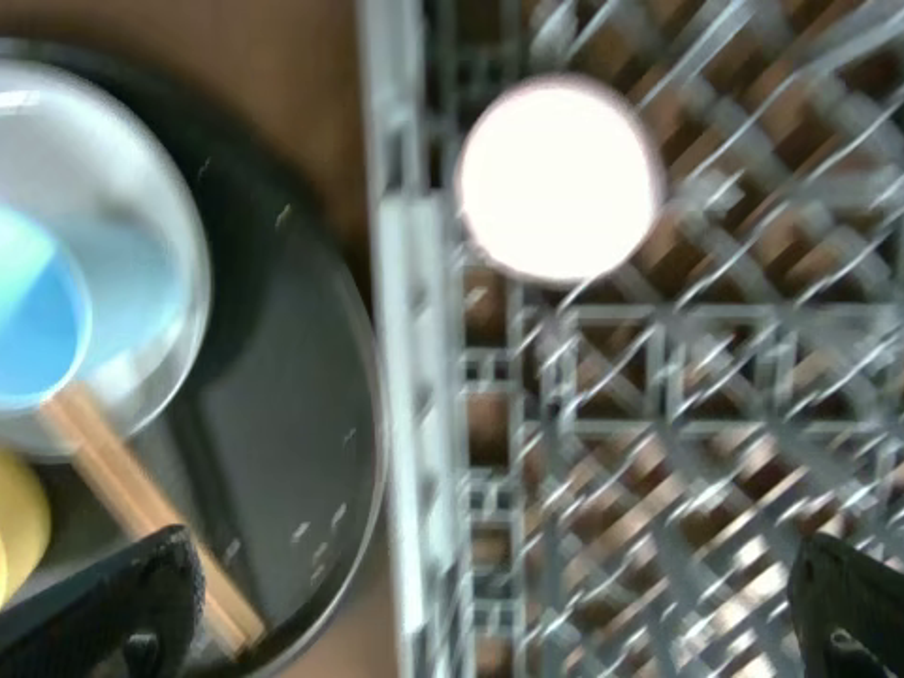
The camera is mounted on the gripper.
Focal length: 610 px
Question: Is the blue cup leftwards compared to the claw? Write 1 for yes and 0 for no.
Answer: 1

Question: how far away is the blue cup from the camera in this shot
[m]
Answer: 0.26 m

